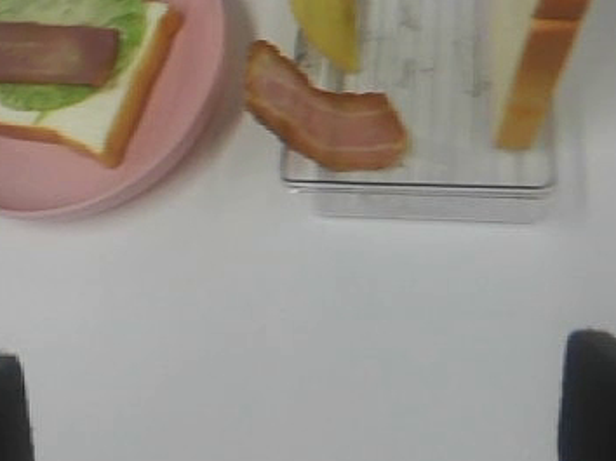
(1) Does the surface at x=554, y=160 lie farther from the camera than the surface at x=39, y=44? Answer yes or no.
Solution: no
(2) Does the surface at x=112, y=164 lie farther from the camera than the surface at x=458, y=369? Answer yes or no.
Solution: yes
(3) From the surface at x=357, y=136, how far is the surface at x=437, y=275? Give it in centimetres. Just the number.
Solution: 8.7
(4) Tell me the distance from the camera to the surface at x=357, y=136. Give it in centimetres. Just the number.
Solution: 47.0
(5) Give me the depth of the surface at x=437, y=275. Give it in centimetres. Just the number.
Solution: 44.3
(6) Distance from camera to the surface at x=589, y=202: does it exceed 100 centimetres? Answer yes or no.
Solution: no
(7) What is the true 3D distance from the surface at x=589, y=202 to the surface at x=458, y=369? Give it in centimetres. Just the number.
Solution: 10.8
